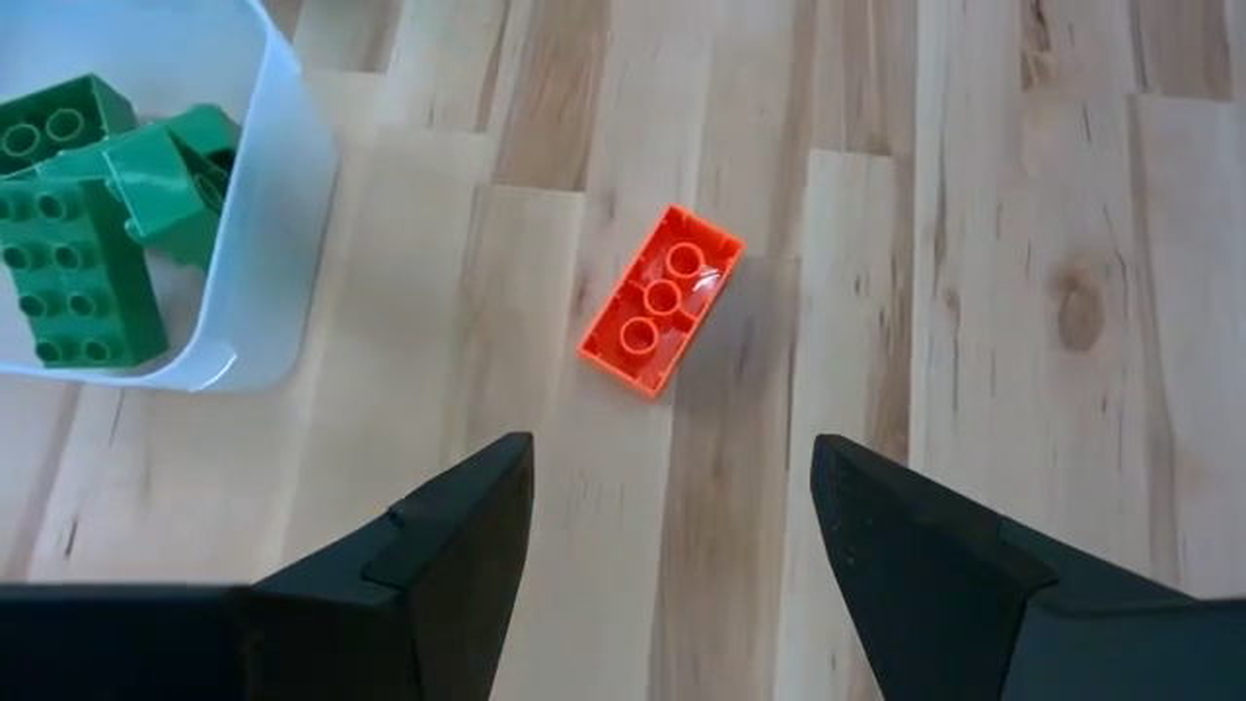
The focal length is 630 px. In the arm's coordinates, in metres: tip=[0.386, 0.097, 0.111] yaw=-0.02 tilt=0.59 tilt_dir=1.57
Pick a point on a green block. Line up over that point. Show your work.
Green block: at (74, 263)
Going straight down, the gripper lands at: (663, 490)
Error right in the image ≈ -0.191 m
Error up in the image ≈ 0.071 m
Image right, in the arm's axes = (cos(yaw), sin(yaw)) = (cos(-0.02), sin(-0.02)) = (1.000, -0.020)
Image up, in the arm's axes = (-sin(yaw), cos(yaw)) = (0.020, 1.000)
Move = error right · image right + error up · image up = -0.191 · (1.000, -0.020) + 0.071 · (0.020, 1.000) = (-0.190, 0.075) m
Target = tip + move = (0.386, 0.097) + (-0.190, 0.075) = (0.196, 0.172) m
Distance to move = √((-0.190)² + 0.075²) = 0.204 m
Lined up already (within 0.02 m)? 0.204 ≥ 0.02, so no
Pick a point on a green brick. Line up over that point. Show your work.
Green brick: at (170, 185)
Going straight down, the gripper lands at: (663, 490)
Error right in the image ≈ -0.144 m
Error up in the image ≈ 0.084 m
Image right, in the arm's axes = (cos(yaw), sin(yaw)) = (cos(-0.02), sin(-0.02)) = (1.000, -0.020)
Image up, in the arm's axes = (-sin(yaw), cos(yaw)) = (0.020, 1.000)
Move = error right · image right + error up · image up = -0.144 · (1.000, -0.020) + 0.084 · (0.020, 1.000) = (-0.142, 0.087) m
Target = tip + move = (0.386, 0.097) + (-0.142, 0.087) = (0.244, 0.184) m
Distance to move = √((-0.142)² + 0.087²) = 0.167 m
Lined up already (within 0.02 m)? 0.167 ≥ 0.02, so no
